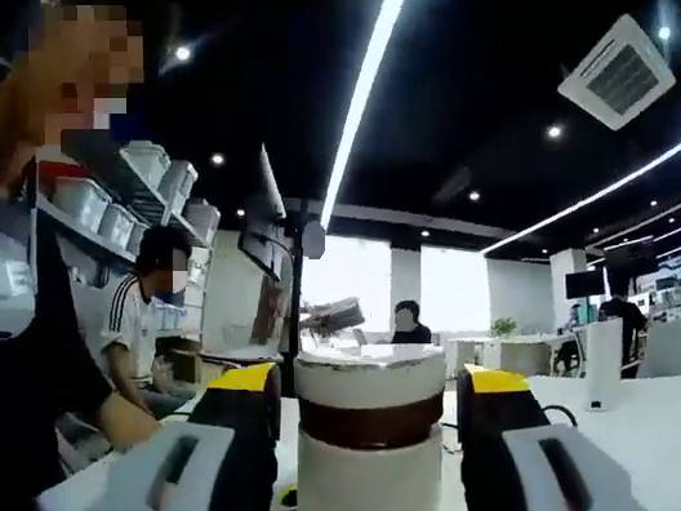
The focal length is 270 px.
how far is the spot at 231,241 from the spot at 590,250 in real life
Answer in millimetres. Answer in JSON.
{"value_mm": 7566}
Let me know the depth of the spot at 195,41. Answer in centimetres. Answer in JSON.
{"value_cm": 153}
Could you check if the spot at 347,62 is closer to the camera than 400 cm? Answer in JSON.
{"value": true}
